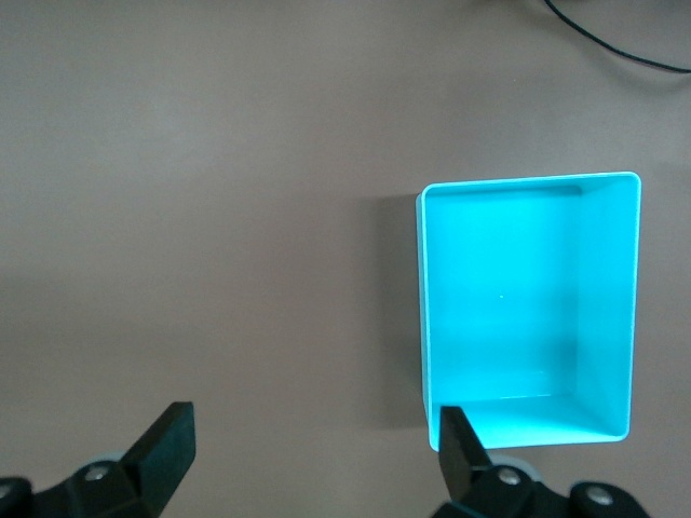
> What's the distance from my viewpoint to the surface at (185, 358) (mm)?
roughly 590 mm
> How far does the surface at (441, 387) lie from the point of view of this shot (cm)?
roughly 59.7 cm
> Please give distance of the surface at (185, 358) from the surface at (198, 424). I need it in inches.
roughly 4.0 in
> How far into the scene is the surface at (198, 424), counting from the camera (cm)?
roughly 60.6 cm
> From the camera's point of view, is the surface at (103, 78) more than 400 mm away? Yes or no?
yes
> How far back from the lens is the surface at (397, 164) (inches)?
roughly 21.7 in
